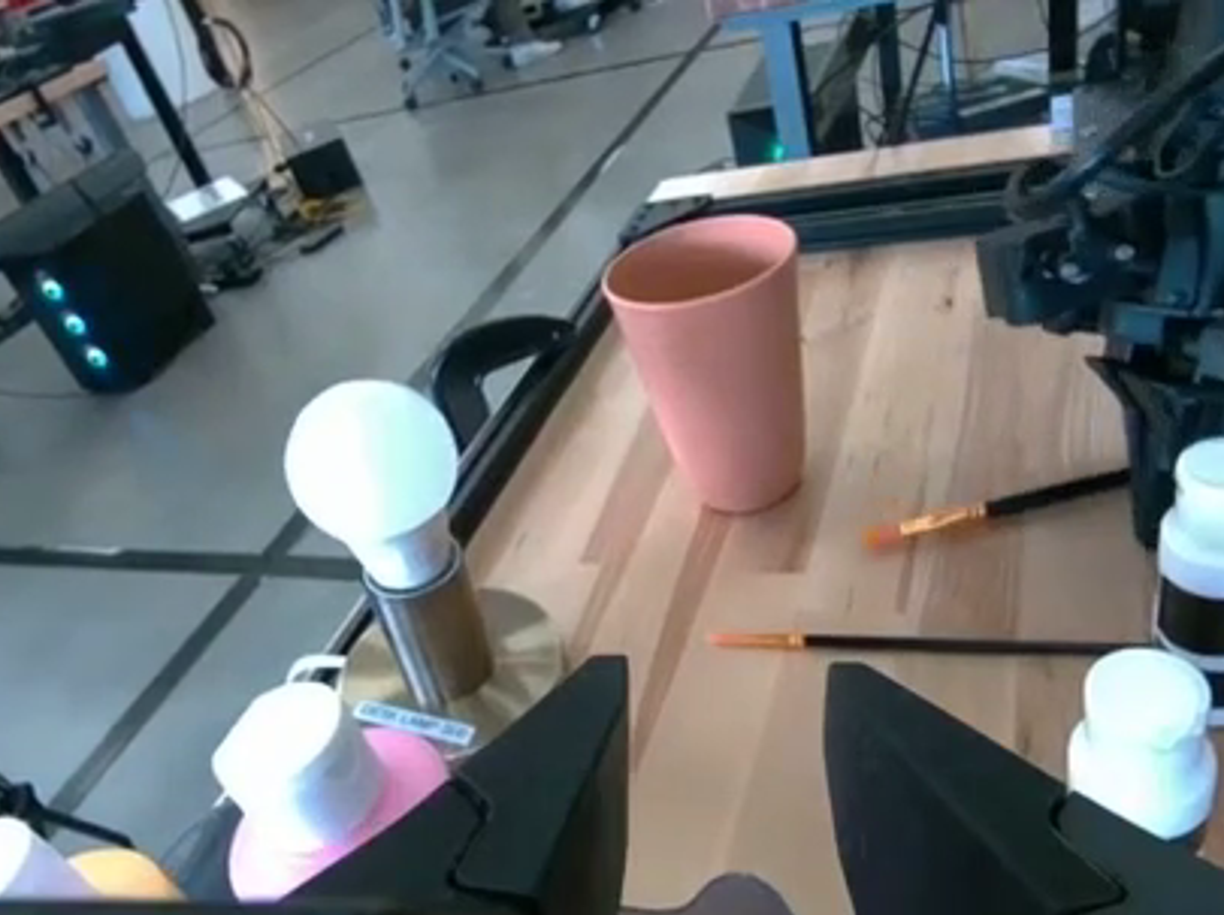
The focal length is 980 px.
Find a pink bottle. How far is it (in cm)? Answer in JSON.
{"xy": [318, 774], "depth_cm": 19.2}
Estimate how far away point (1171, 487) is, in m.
0.374
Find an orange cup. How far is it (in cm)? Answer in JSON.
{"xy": [714, 336], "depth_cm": 40.6}
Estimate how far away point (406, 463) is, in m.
0.334
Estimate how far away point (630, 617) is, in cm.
44.6
